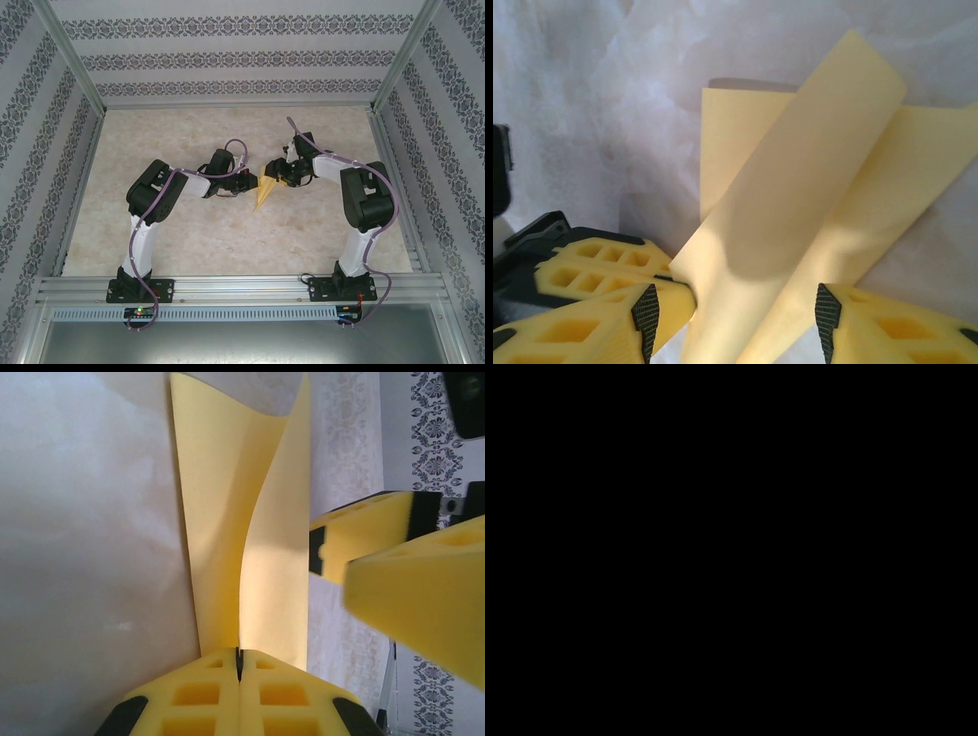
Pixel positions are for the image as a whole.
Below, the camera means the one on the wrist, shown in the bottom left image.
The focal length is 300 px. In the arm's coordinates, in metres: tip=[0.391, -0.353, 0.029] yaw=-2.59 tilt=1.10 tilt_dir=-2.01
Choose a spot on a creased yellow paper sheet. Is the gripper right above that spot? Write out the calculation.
Creased yellow paper sheet: at (228, 523)
Where the gripper would land: (209, 659)
Offset right in the picture ~ 0.006 m
Offset up in the picture ~ 0.047 m
Picture right, in the arm's axes = (cos(yaw), sin(yaw)) = (cos(-2.59), sin(-2.59)) = (-0.852, -0.524)
Picture up, in the arm's axes = (-sin(yaw), cos(yaw)) = (0.524, -0.852)
Move = offset right * picture right + offset up * picture up = 0.006 * (-0.852, -0.524) + 0.047 * (0.524, -0.852) = (0.020, -0.043) m
Goal = tip + move = (0.391, -0.353) + (0.020, -0.043) = (0.411, -0.396) m
Distance to move = sqrt(0.020**2 + (-0.043)**2) = 0.047 m
Lined up (within 0.02 m)? 0.047 >= 0.02, so no
